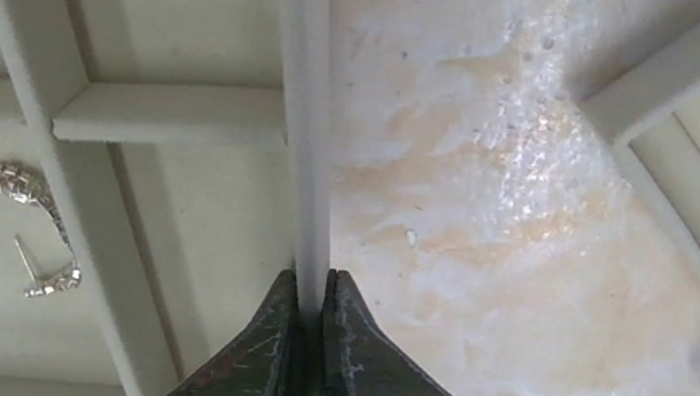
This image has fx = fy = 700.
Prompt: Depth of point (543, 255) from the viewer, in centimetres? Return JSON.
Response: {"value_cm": 22.5}

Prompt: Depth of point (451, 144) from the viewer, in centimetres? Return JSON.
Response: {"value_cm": 21.0}

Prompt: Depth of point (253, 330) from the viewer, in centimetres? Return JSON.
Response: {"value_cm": 10.6}

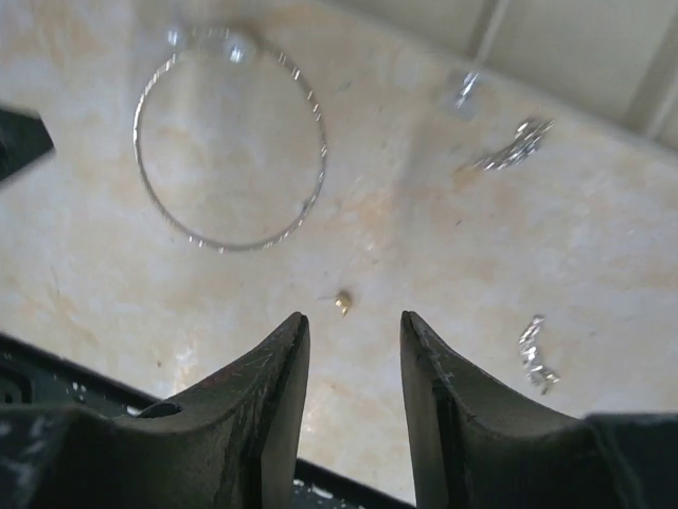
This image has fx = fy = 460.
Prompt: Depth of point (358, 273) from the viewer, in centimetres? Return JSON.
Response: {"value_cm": 25.0}

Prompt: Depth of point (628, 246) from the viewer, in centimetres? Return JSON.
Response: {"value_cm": 20.9}

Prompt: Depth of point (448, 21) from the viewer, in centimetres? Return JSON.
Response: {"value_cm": 19.9}

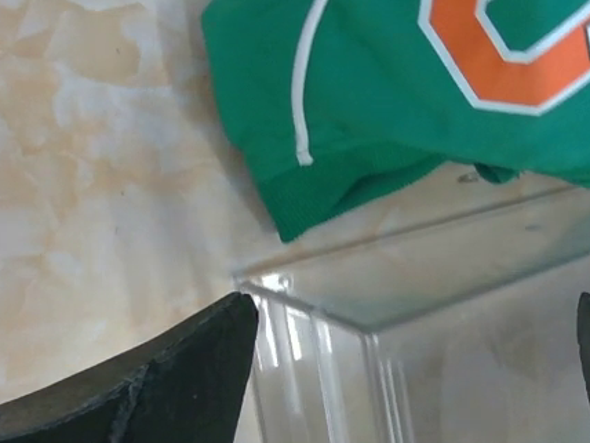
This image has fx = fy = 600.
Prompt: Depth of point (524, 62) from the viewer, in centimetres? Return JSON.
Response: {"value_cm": 19.0}

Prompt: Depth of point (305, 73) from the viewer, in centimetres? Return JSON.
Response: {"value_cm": 20.6}

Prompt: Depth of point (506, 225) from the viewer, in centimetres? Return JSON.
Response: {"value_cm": 30.7}

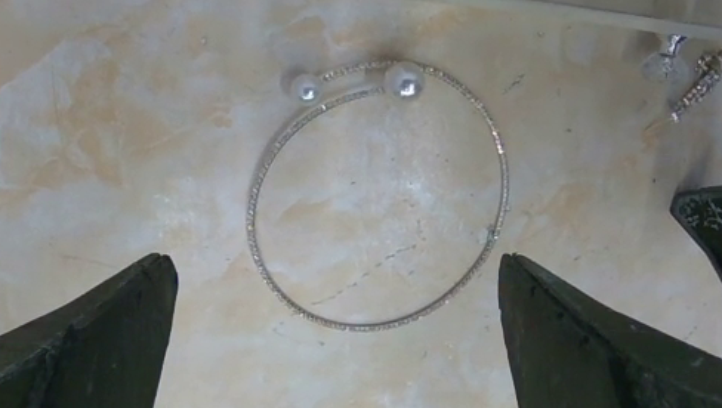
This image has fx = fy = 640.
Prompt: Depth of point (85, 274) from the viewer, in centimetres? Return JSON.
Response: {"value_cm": 23.5}

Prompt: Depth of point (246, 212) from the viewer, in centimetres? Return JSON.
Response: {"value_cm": 24.4}

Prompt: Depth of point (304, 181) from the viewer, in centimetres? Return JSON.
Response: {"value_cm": 24.6}

